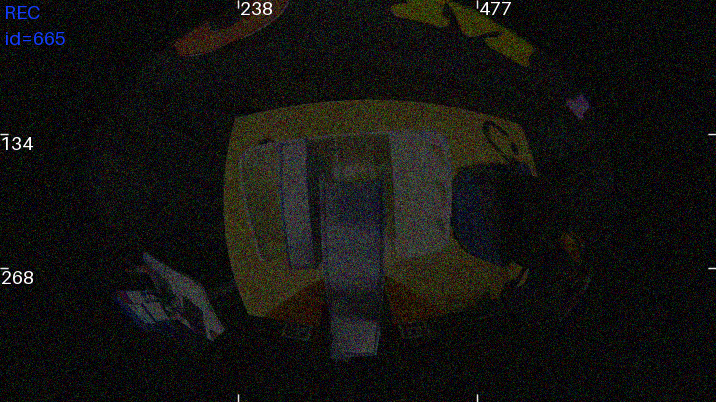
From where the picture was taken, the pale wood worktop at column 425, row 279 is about 0.415m away.
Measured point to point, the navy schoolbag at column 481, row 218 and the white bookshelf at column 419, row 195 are 0.283m apart.
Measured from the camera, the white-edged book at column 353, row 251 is 0.094m away.
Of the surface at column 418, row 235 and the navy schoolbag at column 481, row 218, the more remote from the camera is the navy schoolbag at column 481, row 218.
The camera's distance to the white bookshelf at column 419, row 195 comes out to 0.272m.
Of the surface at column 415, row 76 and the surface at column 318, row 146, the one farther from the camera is the surface at column 415, row 76.
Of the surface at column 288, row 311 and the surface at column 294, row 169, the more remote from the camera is the surface at column 294, row 169.
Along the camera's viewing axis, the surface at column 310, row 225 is 0.186m out.
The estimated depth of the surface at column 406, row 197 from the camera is 0.270m.
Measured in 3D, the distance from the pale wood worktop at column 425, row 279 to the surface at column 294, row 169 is 0.438m.
